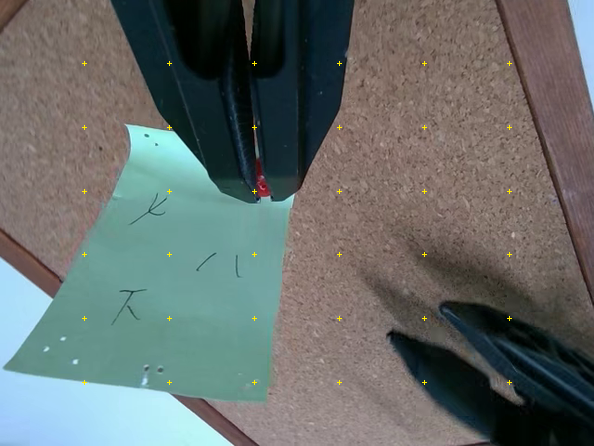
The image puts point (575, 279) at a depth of 176 millimeters.
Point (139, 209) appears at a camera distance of 156 millimeters.
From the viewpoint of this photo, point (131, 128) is 160 millimeters away.
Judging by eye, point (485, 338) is 147 millimeters from the camera.
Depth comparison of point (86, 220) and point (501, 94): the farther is point (86, 220).
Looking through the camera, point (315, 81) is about 61 millimeters away.
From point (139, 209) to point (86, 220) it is 59 millimeters.
